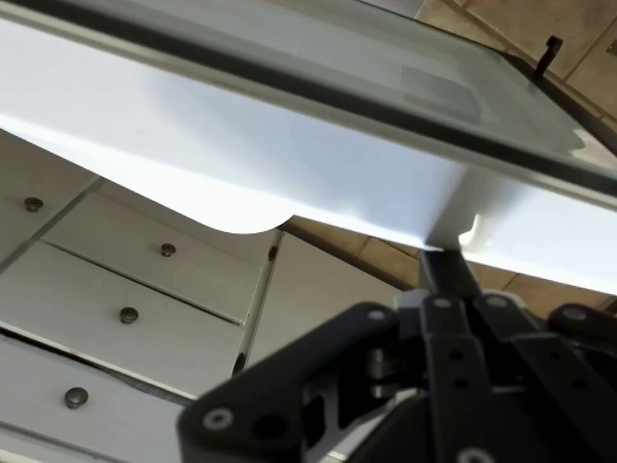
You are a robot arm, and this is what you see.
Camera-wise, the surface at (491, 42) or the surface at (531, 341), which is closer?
the surface at (531, 341)
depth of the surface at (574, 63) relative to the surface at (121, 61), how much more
35.8 inches
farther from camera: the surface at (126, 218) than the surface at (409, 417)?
yes
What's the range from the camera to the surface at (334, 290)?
46.8 inches
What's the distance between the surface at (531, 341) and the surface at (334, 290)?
43.3 inches
